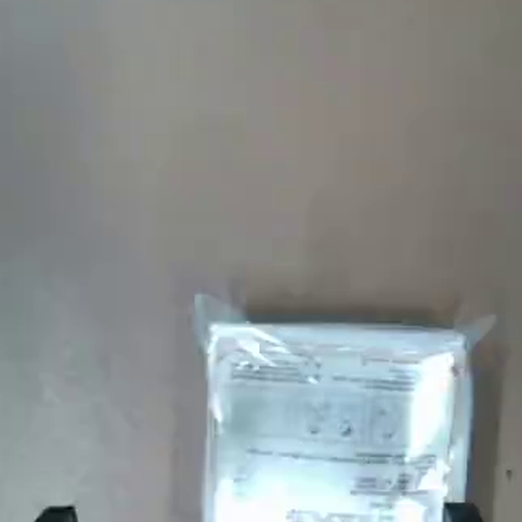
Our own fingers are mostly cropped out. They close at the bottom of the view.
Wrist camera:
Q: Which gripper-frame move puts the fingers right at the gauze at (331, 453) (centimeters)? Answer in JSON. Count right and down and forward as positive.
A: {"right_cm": 1.7, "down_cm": -0.6, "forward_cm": 2.3}
